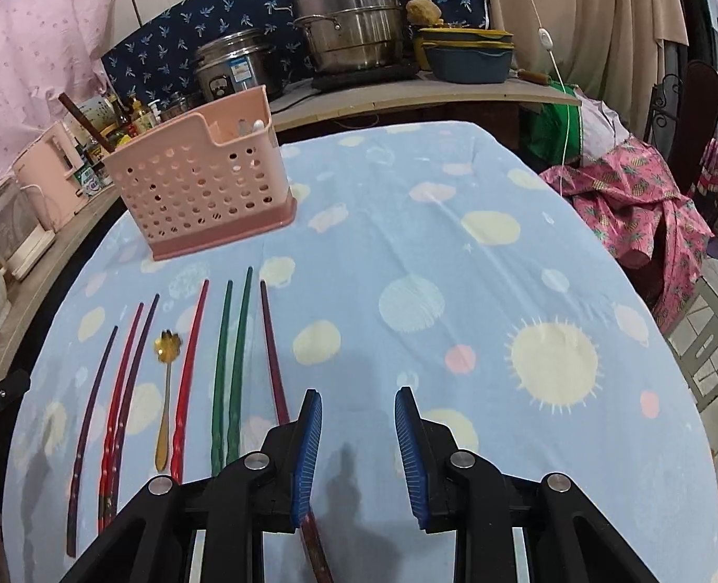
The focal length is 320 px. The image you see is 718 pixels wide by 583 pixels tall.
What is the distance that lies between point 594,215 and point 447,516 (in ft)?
2.740

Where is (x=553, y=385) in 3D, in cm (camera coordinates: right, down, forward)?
(11.8, 5.4, 16.4)

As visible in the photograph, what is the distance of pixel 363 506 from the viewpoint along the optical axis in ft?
0.457

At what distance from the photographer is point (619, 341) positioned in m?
0.171

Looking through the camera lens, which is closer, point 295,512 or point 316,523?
point 295,512

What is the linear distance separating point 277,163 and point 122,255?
10.73 inches

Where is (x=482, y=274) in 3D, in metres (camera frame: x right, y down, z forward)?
(0.093, -0.014, 0.233)

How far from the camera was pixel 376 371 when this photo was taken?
193mm

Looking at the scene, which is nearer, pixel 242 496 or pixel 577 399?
pixel 242 496

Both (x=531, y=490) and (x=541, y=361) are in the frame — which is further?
(x=541, y=361)

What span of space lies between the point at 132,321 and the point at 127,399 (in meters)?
0.096

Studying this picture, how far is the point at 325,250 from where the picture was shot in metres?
0.284

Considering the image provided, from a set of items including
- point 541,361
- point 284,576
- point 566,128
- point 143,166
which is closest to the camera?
point 284,576

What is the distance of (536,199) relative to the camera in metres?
0.295

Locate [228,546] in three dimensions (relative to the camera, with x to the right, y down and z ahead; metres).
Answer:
(-0.026, 0.050, 0.045)

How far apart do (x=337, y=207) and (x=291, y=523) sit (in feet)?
1.005

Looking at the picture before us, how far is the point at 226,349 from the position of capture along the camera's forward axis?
22.6 centimetres

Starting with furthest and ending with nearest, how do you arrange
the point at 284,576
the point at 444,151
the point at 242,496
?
the point at 444,151 → the point at 284,576 → the point at 242,496

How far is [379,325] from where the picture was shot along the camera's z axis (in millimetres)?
217

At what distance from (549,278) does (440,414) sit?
0.140 meters

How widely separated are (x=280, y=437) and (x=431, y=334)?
136mm

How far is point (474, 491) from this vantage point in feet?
0.203

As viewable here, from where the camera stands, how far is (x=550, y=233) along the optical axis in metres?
0.255
